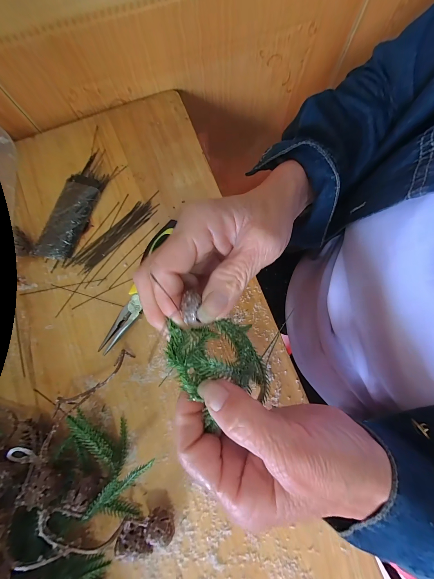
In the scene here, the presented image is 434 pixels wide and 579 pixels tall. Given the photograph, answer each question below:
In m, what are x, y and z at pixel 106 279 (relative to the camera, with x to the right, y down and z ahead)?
(-0.127, -0.012, 0.274)

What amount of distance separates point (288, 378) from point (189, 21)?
0.405 meters

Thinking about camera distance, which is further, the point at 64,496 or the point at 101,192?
the point at 101,192

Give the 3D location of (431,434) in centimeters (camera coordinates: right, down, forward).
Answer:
(15.2, 10.3, 16.9)

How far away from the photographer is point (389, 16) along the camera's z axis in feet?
1.053

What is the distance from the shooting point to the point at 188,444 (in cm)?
12.9

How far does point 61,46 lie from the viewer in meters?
0.249

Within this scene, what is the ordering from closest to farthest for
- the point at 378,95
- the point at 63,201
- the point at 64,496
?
1. the point at 64,496
2. the point at 378,95
3. the point at 63,201

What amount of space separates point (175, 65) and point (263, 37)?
0.116 metres

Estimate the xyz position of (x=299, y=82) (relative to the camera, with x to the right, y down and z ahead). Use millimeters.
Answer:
(130, -325, 373)

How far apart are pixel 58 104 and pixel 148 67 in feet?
0.398

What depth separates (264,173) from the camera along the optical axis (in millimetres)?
564

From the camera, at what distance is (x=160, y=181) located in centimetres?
29.7

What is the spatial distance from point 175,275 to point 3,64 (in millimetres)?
323

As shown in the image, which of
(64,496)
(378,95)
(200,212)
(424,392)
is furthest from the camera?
(378,95)

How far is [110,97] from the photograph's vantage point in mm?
309

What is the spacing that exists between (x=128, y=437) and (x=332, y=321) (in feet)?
0.889

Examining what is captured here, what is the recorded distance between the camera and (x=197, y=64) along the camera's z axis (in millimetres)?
305

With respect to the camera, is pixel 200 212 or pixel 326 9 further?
pixel 326 9

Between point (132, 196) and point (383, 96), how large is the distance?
10.96 inches

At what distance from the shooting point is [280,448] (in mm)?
109

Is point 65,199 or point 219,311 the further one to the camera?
point 65,199

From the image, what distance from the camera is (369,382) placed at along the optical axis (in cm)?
26.9
